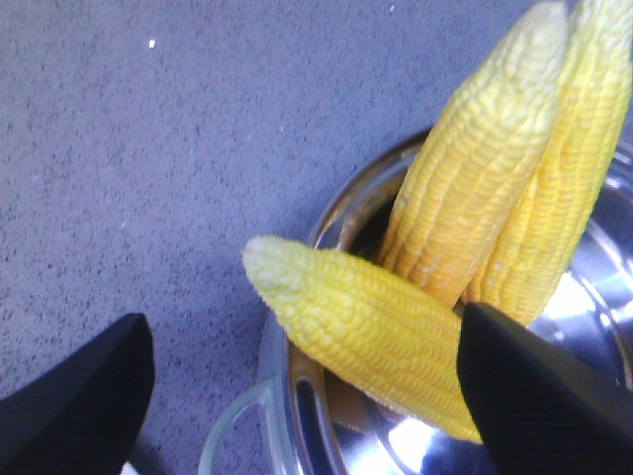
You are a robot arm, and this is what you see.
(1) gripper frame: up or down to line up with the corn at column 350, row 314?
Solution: down
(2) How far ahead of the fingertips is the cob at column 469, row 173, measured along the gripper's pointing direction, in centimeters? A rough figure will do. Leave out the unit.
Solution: 8
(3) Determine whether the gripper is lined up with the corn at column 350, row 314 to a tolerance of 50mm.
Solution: yes
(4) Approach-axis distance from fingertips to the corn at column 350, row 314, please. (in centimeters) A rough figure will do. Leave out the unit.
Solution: 4
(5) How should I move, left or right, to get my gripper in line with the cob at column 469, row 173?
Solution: right
